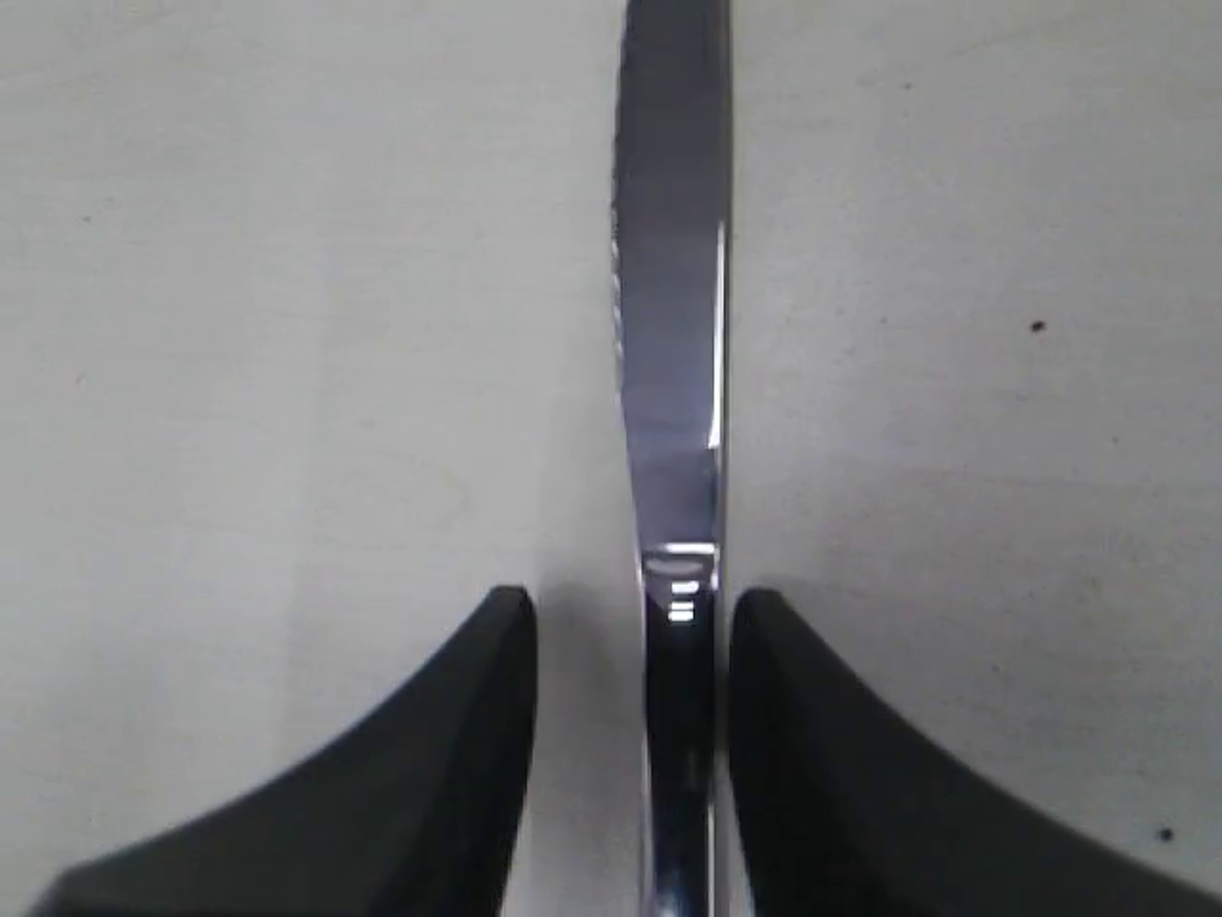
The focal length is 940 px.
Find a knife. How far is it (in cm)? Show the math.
Location: (673, 384)
Opposite edges: (629, 458), (720, 458)
Size in pixels = 720 − 629 = 91 px
Actual size ≈ 1.3 cm
Depth = focal length × actual size ÷ size in pixels = 940 × 1.3 ÷ 91 = 13.4 cm
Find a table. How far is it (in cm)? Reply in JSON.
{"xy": [287, 287], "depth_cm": 15.5}
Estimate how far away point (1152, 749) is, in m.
0.116
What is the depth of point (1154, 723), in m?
0.116
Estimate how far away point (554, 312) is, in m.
0.142
